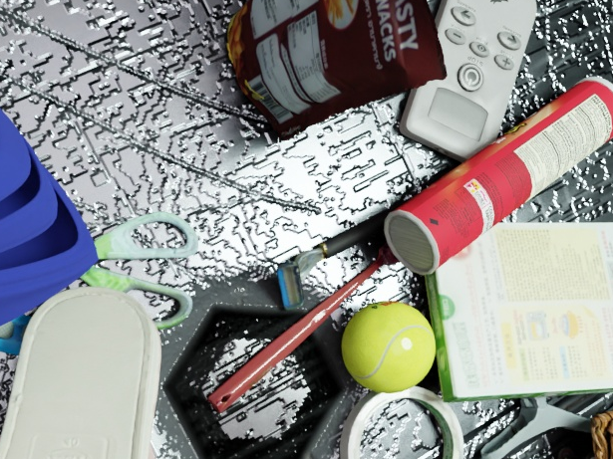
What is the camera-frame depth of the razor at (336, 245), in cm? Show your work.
Opposite edges: (282, 304), (389, 209)
Actual size across the view ≈ 10.4 cm
Apparent size = √((389 - 282)² + (304 - 209)²) = 143 px
Focal length ≈ 910 px
Depth = focal length · actual size / apparent size = 910 · 10.4 / 143 = 66.2 cm
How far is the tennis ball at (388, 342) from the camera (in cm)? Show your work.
Opposite edges: (340, 347), (436, 347)
Actual size across the view ≈ 6.7 cm
Apparent size = 436 - 340 = 96 px
Depth = focal length · actual size / apparent size = 910 · 6.7 / 96 = 63.5 cm
